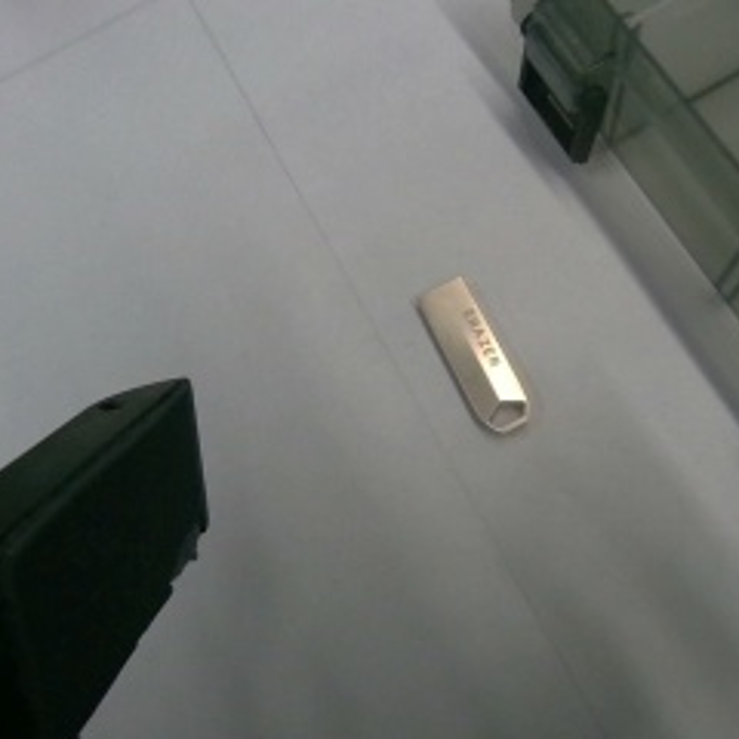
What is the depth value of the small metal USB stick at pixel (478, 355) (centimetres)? Maybe 15.5 cm.
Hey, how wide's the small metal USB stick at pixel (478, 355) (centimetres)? Approximately 1.3 cm.
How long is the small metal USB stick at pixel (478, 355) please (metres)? That's around 0.039 m.
